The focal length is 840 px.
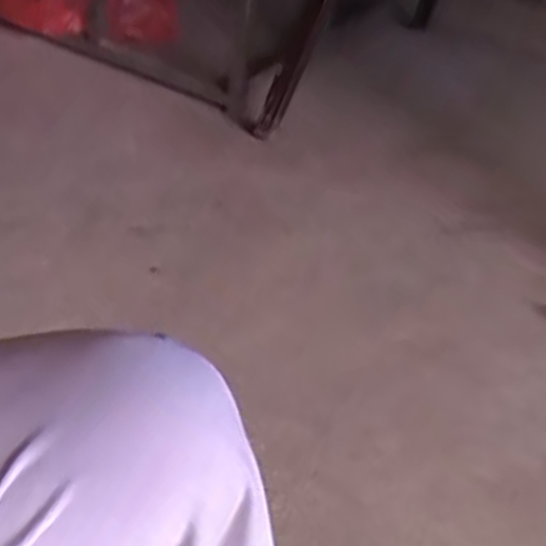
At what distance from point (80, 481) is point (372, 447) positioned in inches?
24.69

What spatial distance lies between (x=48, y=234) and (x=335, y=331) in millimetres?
398

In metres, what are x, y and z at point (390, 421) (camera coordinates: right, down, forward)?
(0.131, 0.167, 0.952)

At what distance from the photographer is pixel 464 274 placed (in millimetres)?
1222

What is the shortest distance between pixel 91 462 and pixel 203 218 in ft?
2.922

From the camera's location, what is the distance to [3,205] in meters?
1.138

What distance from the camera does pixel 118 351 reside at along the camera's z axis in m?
0.367

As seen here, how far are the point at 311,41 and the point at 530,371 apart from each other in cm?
58.1

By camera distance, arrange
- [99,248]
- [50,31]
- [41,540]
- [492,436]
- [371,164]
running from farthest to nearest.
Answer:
[371,164] → [50,31] → [99,248] → [492,436] → [41,540]

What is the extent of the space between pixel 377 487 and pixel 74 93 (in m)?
0.831

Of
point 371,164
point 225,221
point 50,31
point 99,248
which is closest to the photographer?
point 99,248

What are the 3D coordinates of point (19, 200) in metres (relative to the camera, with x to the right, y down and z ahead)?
(-0.348, -0.099, 1.144)

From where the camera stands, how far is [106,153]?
1294 mm

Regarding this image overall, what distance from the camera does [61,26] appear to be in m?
1.460

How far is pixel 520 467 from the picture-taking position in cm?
92.7

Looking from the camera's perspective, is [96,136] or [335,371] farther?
[96,136]

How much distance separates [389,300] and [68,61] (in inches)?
28.41

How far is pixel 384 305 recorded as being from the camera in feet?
3.735

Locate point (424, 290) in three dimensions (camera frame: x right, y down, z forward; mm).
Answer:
(217, 25, 1216)

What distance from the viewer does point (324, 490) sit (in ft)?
2.884

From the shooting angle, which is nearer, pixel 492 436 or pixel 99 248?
pixel 492 436

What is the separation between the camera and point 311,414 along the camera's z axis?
0.962 metres

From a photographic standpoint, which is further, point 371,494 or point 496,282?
point 496,282
